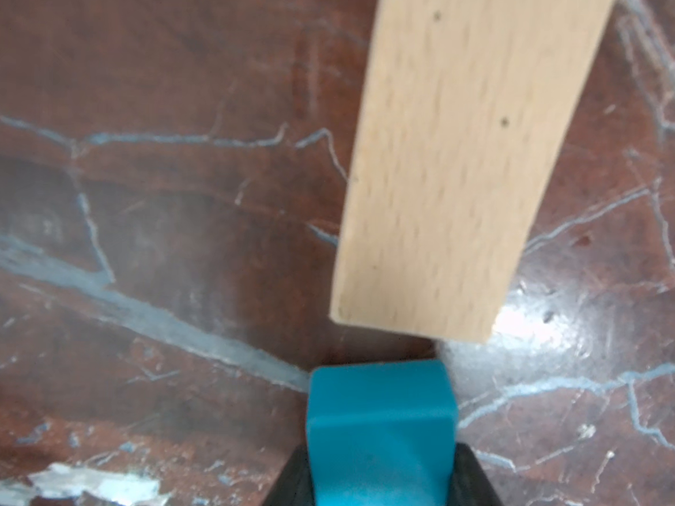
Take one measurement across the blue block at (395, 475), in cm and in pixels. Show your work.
Physical span ≈ 2.9 cm
Edges: (313, 481), (451, 472)
Span in pixels = √((451 − 313)² + (481 − 472)²) = 138 px
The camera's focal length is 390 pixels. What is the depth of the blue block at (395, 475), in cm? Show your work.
Distance = focal length × physical span / span in pixels = 390 × 2.9 / 138 = 8.2 cm
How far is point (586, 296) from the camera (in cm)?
8.5
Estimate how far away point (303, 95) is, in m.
0.065
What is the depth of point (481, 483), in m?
0.079
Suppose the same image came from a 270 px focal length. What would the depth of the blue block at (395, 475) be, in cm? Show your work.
Distance = focal length × physical span / span in pixels = 270 × 2.9 / 138 = 5.7 cm
